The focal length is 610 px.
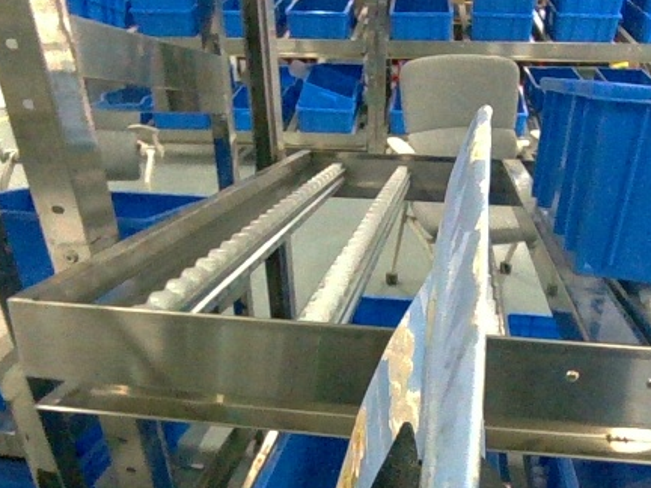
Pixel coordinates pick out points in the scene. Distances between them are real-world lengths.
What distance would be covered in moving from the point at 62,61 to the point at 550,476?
2.990ft

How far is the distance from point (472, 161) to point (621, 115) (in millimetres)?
470

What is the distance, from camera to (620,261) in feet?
1.826

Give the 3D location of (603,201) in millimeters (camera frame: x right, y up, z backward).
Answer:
(256, 40, -545)

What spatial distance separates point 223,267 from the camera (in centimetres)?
71.8

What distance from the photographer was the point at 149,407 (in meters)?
0.536

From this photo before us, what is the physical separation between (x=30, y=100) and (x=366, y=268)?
393 millimetres

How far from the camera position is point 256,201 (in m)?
1.033

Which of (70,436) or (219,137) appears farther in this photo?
(219,137)

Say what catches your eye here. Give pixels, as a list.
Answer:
- thin pale blue printed panel (452,306)

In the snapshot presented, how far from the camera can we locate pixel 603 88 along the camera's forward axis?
51.6 cm

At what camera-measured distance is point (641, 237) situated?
546 mm

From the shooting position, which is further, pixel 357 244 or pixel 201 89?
pixel 201 89

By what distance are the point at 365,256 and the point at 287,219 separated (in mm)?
222

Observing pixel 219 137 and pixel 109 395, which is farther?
pixel 219 137

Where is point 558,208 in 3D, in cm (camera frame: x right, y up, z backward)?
(25.4, 3.8, -64.9)

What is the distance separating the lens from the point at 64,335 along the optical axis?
0.519 m

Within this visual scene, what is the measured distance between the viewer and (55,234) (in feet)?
2.065
